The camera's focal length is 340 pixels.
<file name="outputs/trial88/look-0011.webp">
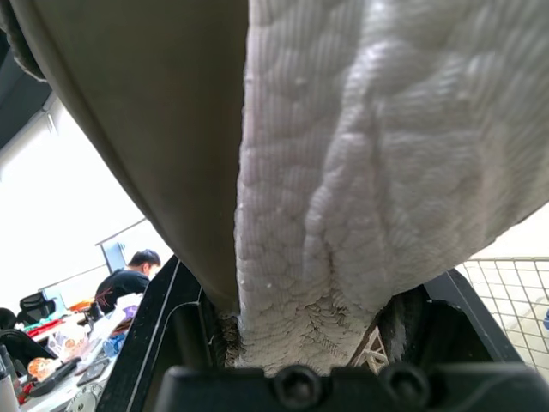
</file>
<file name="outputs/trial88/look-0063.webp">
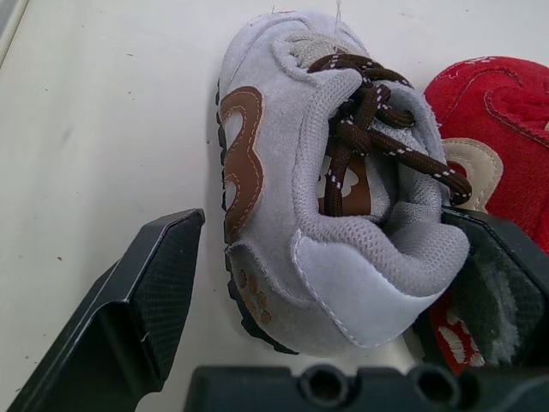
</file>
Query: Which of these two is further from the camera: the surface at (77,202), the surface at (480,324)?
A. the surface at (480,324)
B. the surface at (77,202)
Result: B
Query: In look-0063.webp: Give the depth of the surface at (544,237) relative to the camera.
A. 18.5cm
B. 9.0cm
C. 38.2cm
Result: B
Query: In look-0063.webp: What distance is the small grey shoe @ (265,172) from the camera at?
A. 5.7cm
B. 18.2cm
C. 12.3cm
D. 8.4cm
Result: D
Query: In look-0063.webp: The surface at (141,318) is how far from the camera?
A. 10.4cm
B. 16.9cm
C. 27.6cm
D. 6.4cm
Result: D
